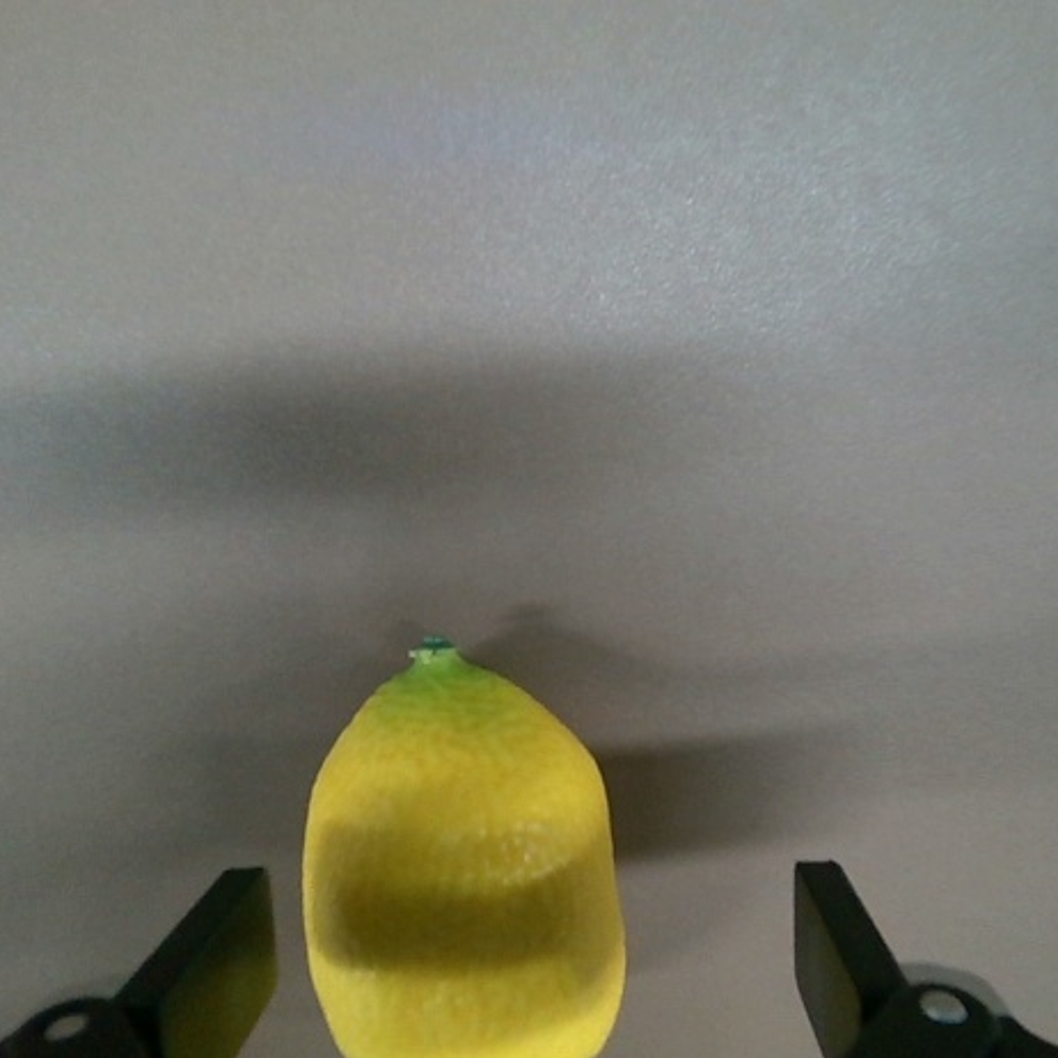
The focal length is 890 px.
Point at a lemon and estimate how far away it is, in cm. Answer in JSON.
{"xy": [463, 926], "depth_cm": 14.7}
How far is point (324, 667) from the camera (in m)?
0.193
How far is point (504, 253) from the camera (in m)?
0.173
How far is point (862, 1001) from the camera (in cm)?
11.3
